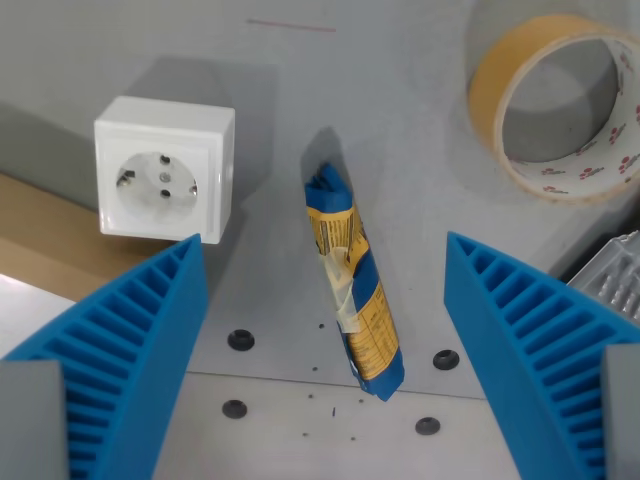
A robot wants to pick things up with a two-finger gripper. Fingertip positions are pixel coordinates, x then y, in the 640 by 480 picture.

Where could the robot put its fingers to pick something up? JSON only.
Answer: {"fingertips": [[314, 290], [395, 269]]}

